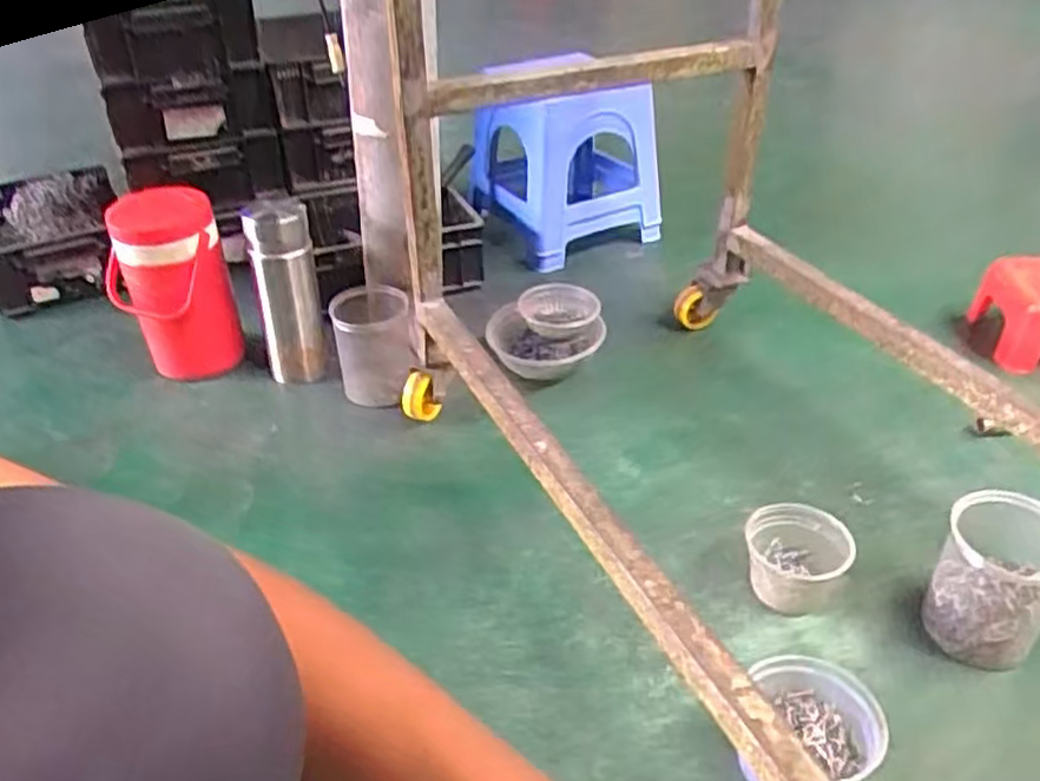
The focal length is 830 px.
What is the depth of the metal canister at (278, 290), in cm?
111.3
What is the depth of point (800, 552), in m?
0.816
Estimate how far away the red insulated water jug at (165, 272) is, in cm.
111.7
